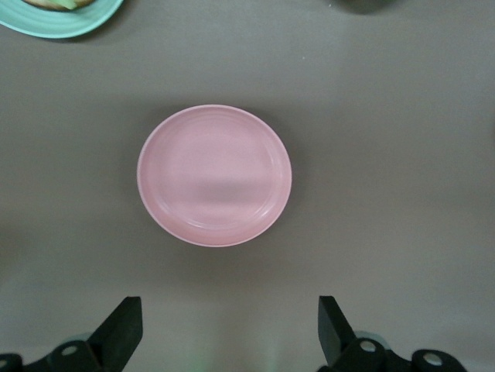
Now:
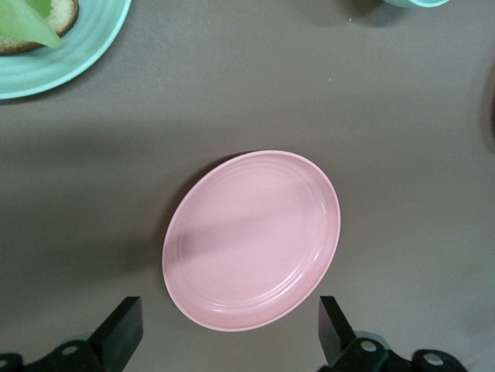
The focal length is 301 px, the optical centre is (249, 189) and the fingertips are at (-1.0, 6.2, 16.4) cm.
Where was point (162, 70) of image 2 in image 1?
[160, 33]
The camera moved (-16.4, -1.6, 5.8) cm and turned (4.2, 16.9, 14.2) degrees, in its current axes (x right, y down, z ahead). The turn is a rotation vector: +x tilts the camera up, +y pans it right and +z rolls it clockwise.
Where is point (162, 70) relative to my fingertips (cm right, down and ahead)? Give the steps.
Same point in image 1: (160, 33)
Lens distortion: small
Corrected for the turn = (160, 33) rotated by (-4.2, -16.9, -14.2) degrees = (17, 78)
Disparity in x = 17 − 162 = -145 px
Pixels from centre = 17 − 249 = -232 px
Depth = (focal length × move right − pixels from centre × move ahead) ÷ disparity = (301 × (-16.4) − (-232) × 5.8) ÷ (-145) = (-4936.4 − (-1345.6)) ÷ (-145) = -3590.8 ÷ (-145) = 24.8 cm
Right of the camera = (x − centre x) × depth ÷ focal length = (162 − 249) × 24.8 ÷ 301 = -7.2 cm
Down from the camera = (y − centre y) × depth ÷ focal length = (70 − 189) × 24.8 ÷ 301 = -9.8 cm
From the fingertips = (right, down, depth) − fingertips = (-7.2, -9.8, 24.8) − (-1.0, 6.2, 16.4) = (-6.2, -16.0, 8.4) cm
Between the fingers? no
